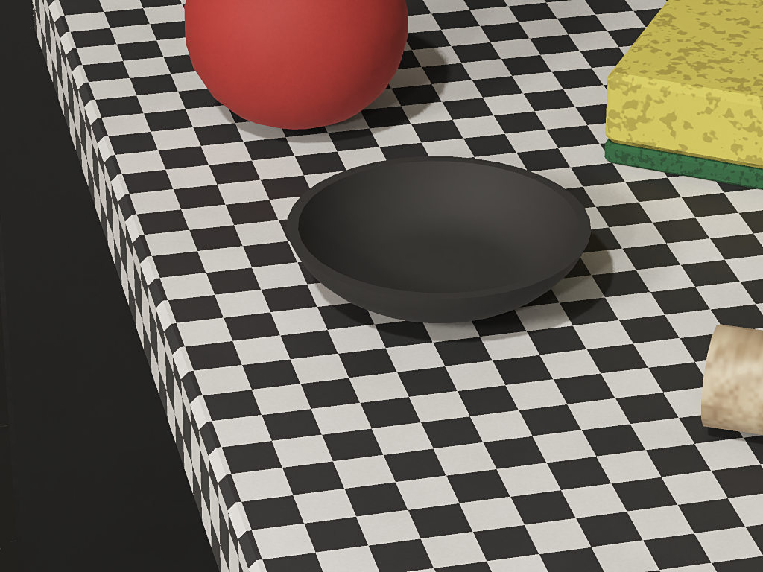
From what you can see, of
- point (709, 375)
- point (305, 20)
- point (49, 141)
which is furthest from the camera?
point (49, 141)

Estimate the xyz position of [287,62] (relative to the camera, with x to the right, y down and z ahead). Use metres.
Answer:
(-0.026, -0.062, 0.869)

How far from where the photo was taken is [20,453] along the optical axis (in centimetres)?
116.9

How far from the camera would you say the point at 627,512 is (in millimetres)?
729

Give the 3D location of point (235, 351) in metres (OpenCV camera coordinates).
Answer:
(-0.037, 0.017, 0.793)

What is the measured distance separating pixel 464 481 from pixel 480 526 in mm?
19

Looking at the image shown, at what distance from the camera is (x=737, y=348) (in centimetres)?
74.6

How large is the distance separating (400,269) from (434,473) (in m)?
0.093

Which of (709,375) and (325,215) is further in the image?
(325,215)

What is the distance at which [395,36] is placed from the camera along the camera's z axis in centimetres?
88.5

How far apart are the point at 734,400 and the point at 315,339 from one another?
0.115 metres

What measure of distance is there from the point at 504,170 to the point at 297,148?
7.7 cm

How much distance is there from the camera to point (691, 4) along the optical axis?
2.995 feet

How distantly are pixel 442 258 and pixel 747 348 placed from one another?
0.110 m

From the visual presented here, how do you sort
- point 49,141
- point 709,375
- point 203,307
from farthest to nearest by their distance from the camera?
1. point 49,141
2. point 203,307
3. point 709,375

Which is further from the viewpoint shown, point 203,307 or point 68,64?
point 68,64

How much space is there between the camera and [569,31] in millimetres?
963

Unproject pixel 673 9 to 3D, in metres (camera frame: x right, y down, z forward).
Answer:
(0.084, -0.080, 0.910)

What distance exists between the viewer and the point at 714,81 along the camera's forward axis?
868mm

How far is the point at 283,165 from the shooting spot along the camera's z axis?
2.900 ft

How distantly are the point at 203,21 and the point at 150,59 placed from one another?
69 millimetres

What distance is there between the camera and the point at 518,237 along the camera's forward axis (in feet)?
2.737
